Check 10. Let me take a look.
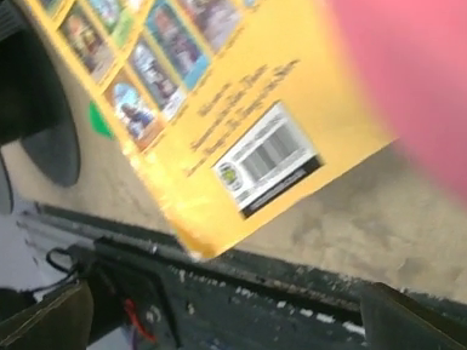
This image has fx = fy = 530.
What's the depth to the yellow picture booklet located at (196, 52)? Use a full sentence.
The photo places the yellow picture booklet located at (196, 52) at a depth of 7.1 inches.

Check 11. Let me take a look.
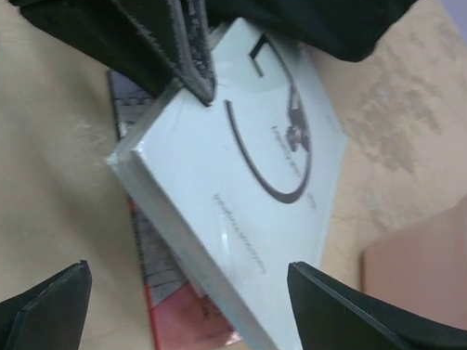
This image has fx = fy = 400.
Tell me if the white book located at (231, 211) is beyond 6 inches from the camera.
Yes

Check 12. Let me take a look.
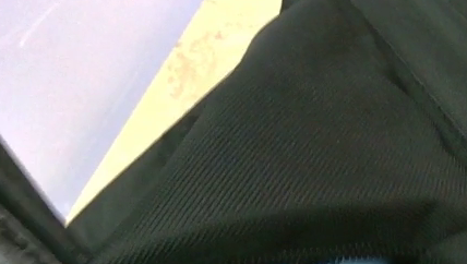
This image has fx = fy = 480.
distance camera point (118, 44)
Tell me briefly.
Point (118, 44) sits 23.1 inches from the camera.

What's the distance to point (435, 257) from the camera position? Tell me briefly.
In camera coordinates, point (435, 257) has a depth of 4.6 inches.

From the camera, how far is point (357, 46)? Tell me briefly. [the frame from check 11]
The camera depth at point (357, 46) is 11.3 inches.

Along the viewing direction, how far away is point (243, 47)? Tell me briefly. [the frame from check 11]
Along the camera's viewing axis, point (243, 47) is 9.3 inches out.

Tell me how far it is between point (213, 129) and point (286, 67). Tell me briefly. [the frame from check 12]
Straight-line distance, point (213, 129) to point (286, 67): 1.4 inches.

